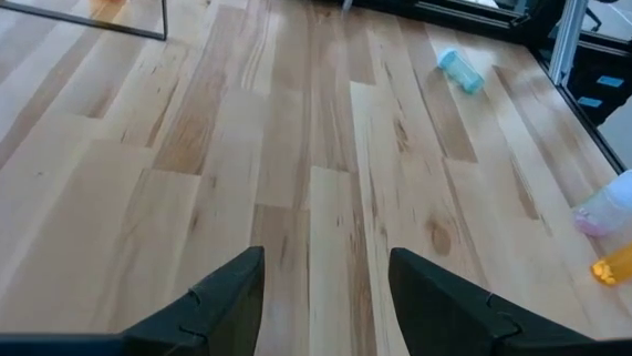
Q: If the gripper pushed the orange bottle at (620,266) sideways away from itself, which way would the orange bottle at (620,266) slide, right or left, from the camera's view?
A: Right.
Q: Which side of the orange bottle at (620,266) do I nudge, right or left, so it ends up closer to the middle of the image?
A: Right.
